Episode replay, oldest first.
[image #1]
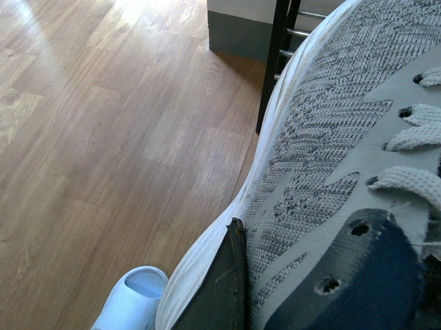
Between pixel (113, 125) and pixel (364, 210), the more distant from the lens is pixel (113, 125).
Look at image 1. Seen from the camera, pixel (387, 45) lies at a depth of 9.9 cm.
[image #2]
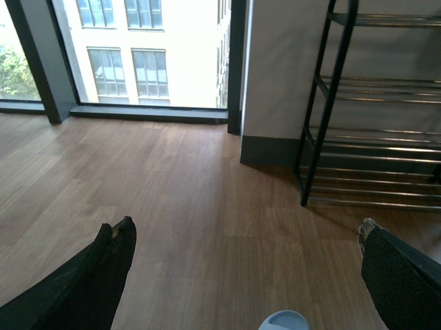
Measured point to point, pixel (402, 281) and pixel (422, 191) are 104.5 cm apart.
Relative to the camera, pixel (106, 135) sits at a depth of 126.2 cm.
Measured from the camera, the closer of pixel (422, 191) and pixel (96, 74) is pixel (422, 191).
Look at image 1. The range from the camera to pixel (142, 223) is 56.4 cm.
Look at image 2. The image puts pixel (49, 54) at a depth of 124.9 cm.
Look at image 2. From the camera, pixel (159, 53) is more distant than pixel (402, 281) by 131.6 cm.
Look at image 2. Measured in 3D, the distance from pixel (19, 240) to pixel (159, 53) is 104.8 cm.
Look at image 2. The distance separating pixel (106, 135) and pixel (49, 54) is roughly 45.0 cm.
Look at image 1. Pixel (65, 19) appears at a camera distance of 86.4 cm.
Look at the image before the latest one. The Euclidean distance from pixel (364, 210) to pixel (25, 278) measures 65.3 cm.
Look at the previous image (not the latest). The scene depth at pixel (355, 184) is 7.2 cm.
